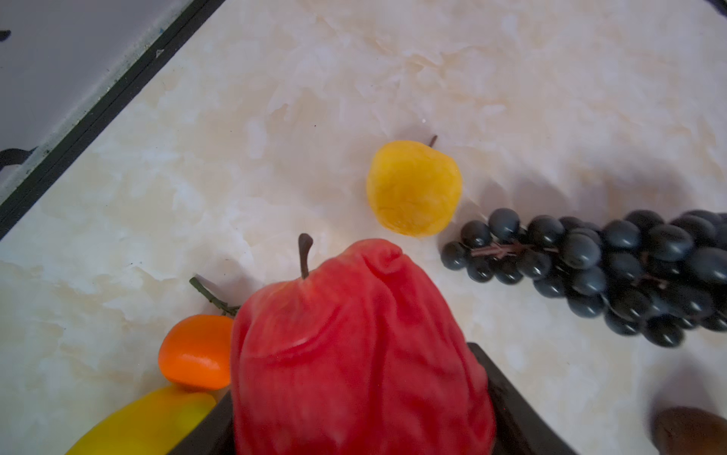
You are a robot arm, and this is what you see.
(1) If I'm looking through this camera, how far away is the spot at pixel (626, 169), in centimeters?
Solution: 19 cm.
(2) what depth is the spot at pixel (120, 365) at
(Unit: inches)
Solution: 6 in.
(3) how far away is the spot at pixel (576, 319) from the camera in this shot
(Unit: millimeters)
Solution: 181 mm.
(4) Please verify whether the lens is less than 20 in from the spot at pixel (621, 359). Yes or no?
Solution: Yes.
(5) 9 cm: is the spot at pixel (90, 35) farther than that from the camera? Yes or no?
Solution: Yes.
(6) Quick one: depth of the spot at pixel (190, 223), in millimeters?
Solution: 163 mm.
